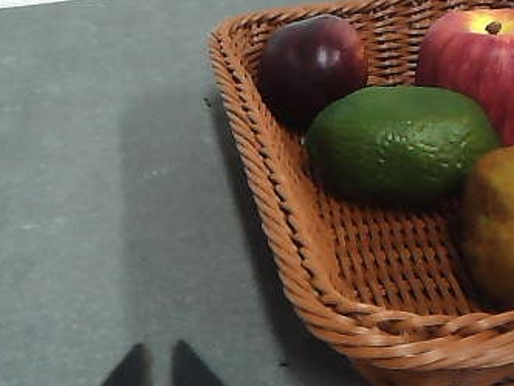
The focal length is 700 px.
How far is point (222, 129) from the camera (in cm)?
44.4
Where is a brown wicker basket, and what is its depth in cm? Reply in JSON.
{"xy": [384, 317], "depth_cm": 21.6}
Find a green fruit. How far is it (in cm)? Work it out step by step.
Location: (401, 141)
Edge pixels: (402, 86), (402, 206)
Size in pixels = 206 − 86 = 120 px
True size ≈ 5.6 cm
Distance from the camera = focal length × true size / size in pixels = 700 × 5.6 / 120 = 32.7 cm
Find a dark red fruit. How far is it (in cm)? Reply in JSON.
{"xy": [313, 64], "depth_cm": 37.7}
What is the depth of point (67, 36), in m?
0.62
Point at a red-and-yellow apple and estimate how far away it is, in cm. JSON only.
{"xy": [491, 67], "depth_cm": 32.8}
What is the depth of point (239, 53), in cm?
40.8
